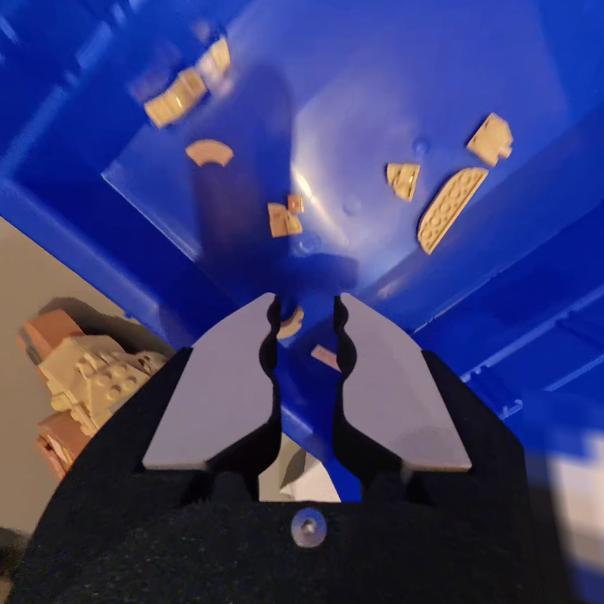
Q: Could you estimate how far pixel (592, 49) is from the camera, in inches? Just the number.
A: 5.7
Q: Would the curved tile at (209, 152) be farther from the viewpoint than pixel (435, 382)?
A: yes
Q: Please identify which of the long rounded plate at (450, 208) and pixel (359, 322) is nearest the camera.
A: pixel (359, 322)
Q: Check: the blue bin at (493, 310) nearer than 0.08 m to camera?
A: no
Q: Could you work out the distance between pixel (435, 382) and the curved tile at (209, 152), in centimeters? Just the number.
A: 14.1
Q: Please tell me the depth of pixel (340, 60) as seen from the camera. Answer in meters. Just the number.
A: 0.142
